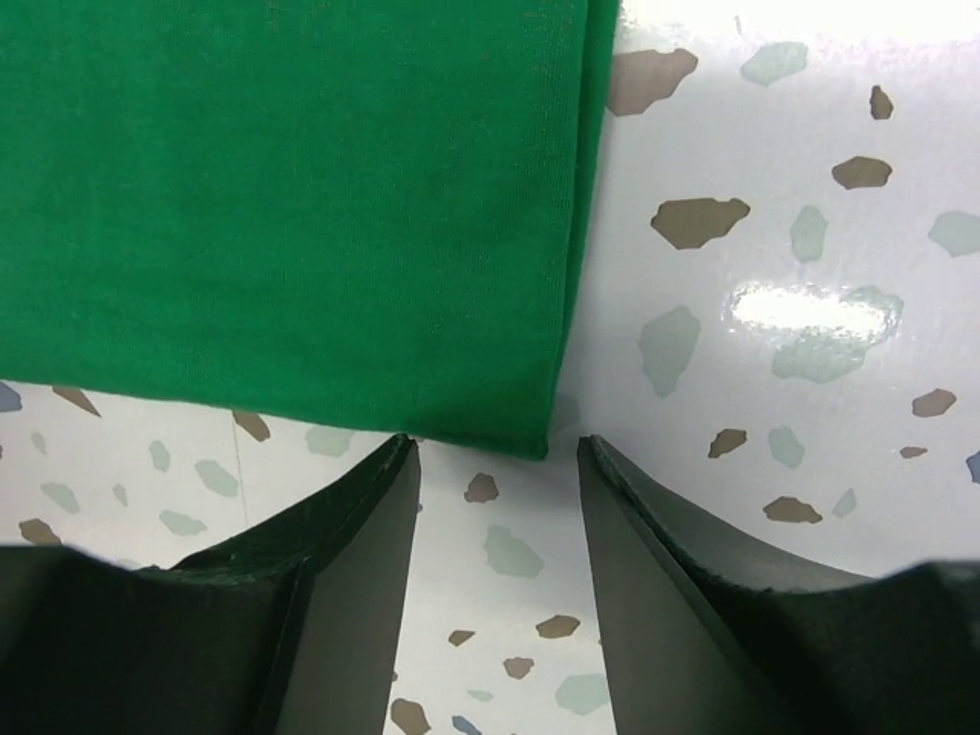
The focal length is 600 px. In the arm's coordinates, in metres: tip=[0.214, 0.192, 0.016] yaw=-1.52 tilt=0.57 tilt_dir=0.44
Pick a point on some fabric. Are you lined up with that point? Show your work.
Fabric: pixel (308, 210)
Where the gripper would land: (500, 441)
Offset right in the picture: about -0.043 m
Offset up in the picture: about 0.056 m
Picture right, in the arm's axes = (cos(yaw), sin(yaw)) = (cos(-1.52), sin(-1.52)) = (0.051, -0.999)
Picture up, in the arm's axes = (-sin(yaw), cos(yaw)) = (0.999, 0.051)
Move = offset right * picture right + offset up * picture up = -0.043 * (0.051, -0.999) + 0.056 * (0.999, 0.051) = (0.054, 0.046) m
Target = tip + move = (0.214, 0.192) + (0.054, 0.046) = (0.268, 0.238) m
Length of the move = sqrt(0.054^2 + 0.046^2) = 0.071 m
Lined up (within 0.02 m)? 0.071 >= 0.02, so no
